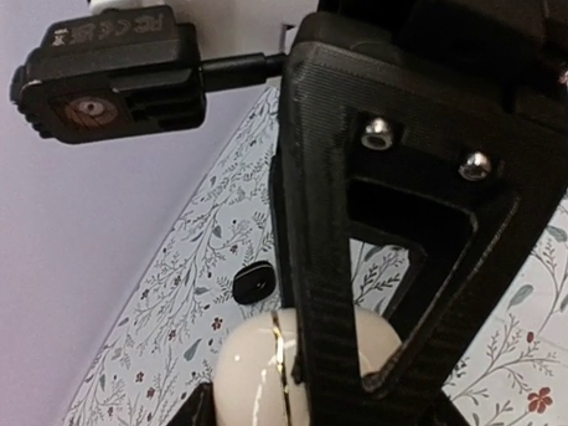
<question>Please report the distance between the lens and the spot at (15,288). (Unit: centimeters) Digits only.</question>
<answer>54</answer>
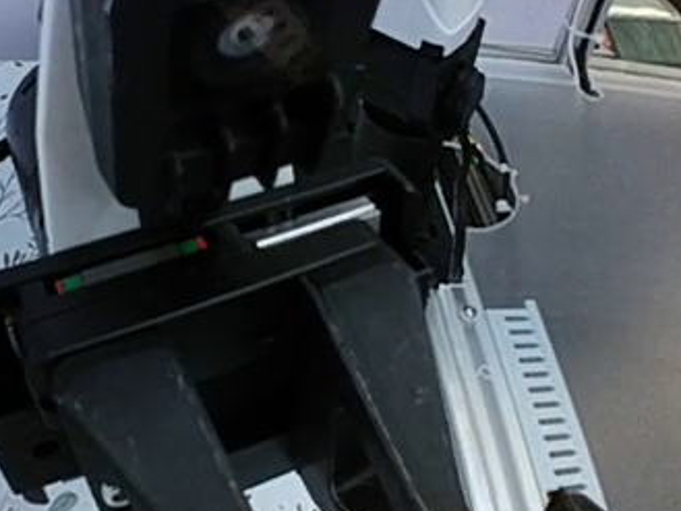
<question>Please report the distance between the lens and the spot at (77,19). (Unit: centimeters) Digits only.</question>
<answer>7</answer>
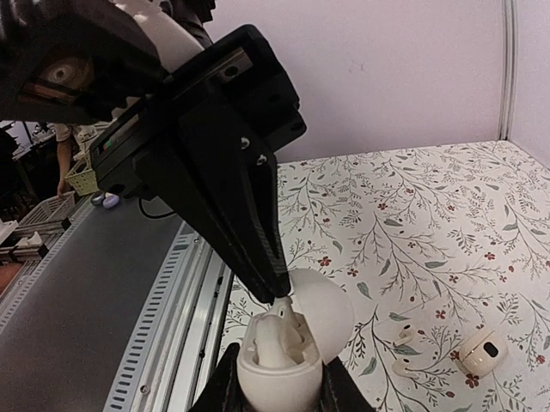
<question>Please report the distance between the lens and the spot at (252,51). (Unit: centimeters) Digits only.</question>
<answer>11</answer>
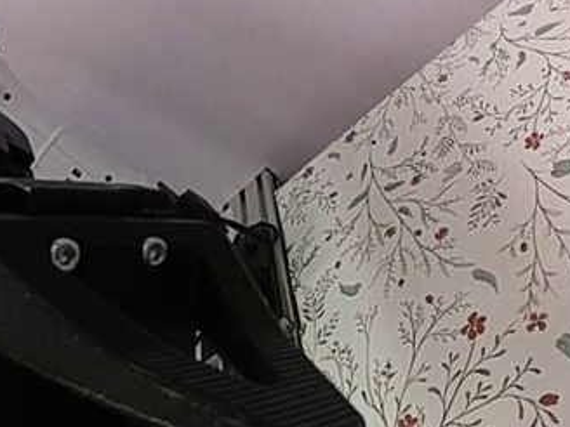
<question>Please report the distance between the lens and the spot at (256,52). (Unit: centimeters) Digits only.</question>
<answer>68</answer>
